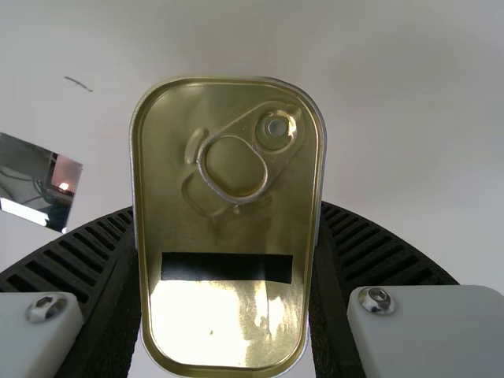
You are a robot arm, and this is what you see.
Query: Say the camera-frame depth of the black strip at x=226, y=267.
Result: 0.092 m
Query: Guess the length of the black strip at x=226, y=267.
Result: 0.039 m
